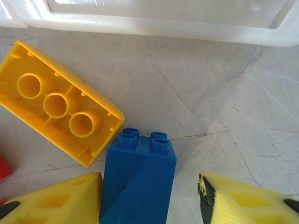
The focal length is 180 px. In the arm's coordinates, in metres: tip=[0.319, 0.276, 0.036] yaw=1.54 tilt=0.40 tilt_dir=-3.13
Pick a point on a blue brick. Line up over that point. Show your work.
Blue brick: pixel (137, 187)
Where the gripper would land: (150, 181)
Gap right in the image ~ -0.005 m
Gap up in the image ~ 0.003 m
Image right, in the arm's axes = (cos(yaw), sin(yaw)) = (cos(1.54), sin(1.54)) = (0.031, 1.000)
Image up, in the arm's axes = (-sin(yaw), cos(yaw)) = (-1.000, 0.031)
Move = gap right * image right + gap up * image up = -0.005 * (0.031, 1.000) + 0.003 * (-1.000, 0.031) = (-0.003, -0.005) m
Goal = tip + move = (0.319, 0.276) + (-0.003, -0.005) = (0.316, 0.271) m
Length of the move = sqrt((-0.003)**2 + (-0.005)**2) = 0.006 m
Lined up before the move (within 0.02 m)? 0.006 < 0.02, so yes
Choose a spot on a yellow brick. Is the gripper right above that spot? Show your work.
Yellow brick: pixel (56, 99)
Where the gripper would land: (150, 181)
Gap right in the image ~ -0.046 m
Gap up in the image ~ 0.043 m
Image right, in the arm's axes = (cos(yaw), sin(yaw)) = (cos(1.54), sin(1.54)) = (0.031, 1.000)
Image up, in the arm's axes = (-sin(yaw), cos(yaw)) = (-1.000, 0.031)
Move = gap right * image right + gap up * image up = -0.046 * (0.031, 1.000) + 0.043 * (-1.000, 0.031) = (-0.044, -0.045) m
Goal = tip + move = (0.319, 0.276) + (-0.044, -0.045) = (0.275, 0.231) m
Length of the move = sqrt((-0.044)**2 + (-0.045)**2) = 0.063 m
Lined up (within 0.02 m)? 0.063 >= 0.02, so no
